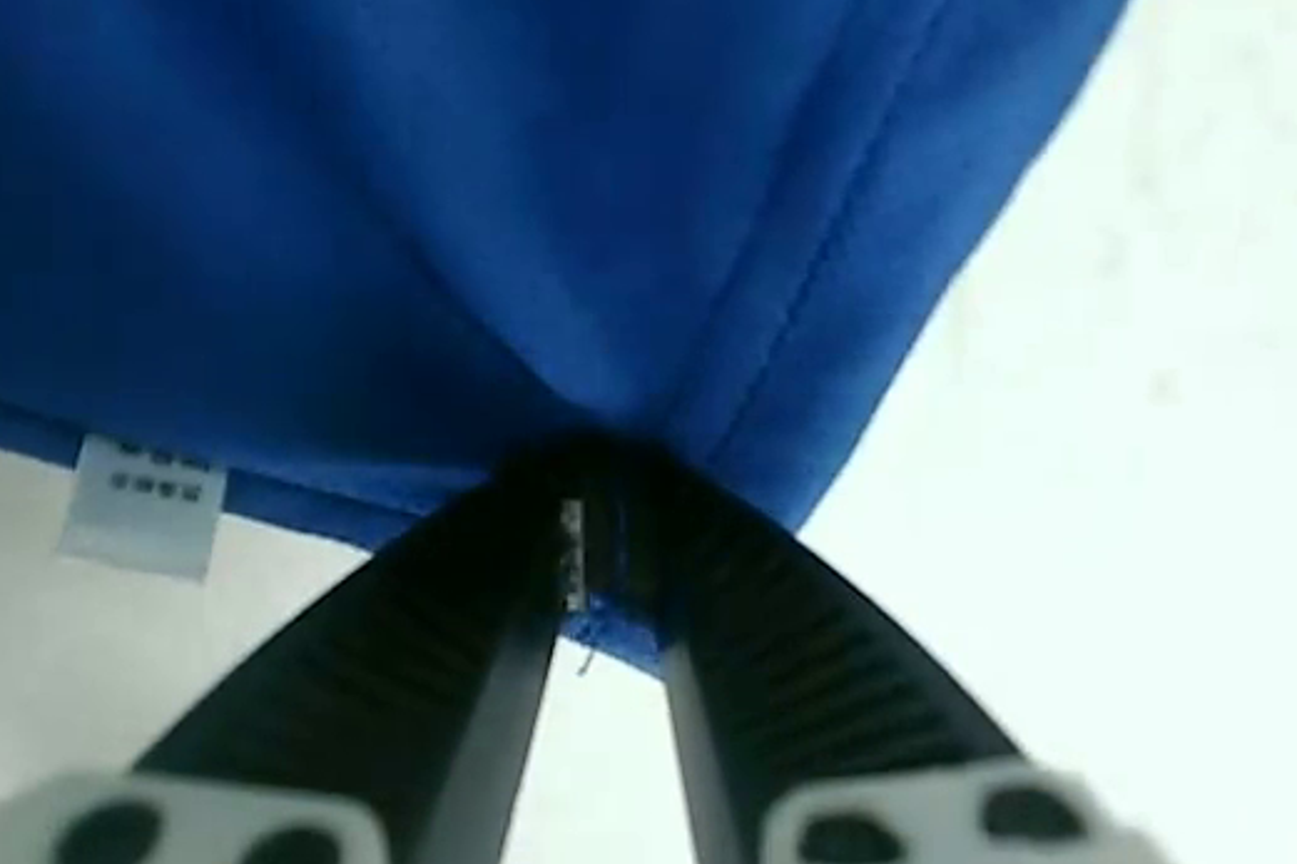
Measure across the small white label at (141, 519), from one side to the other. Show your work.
Physical span ~ 1.4 cm
Opposite edges: (130, 568), (157, 454)
Span in pixels = sqrt((157 - 130)**2 + (568 - 454)**2) = 117 px
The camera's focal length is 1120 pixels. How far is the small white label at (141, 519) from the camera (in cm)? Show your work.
Distance = focal length * physical span / span in pixels = 1120 * 1.4 / 117 = 13.4 cm
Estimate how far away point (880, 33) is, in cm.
11.0
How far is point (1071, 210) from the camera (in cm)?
12.0
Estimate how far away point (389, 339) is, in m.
0.13
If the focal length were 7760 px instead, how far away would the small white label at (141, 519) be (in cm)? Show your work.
Distance = focal length * physical span / span in pixels = 7760 * 1.4 / 117 = 92.9 cm
